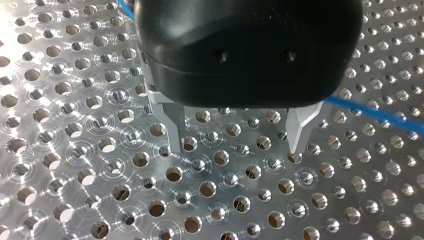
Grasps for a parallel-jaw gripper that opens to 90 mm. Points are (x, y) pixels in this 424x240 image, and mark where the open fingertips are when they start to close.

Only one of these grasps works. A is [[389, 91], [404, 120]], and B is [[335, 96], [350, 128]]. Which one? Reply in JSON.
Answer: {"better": "B", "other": "misses"}

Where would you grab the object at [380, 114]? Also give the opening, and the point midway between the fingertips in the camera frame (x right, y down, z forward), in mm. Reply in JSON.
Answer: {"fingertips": [[343, 92], [358, 130]], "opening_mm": 27, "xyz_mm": [86, -12, 193]}

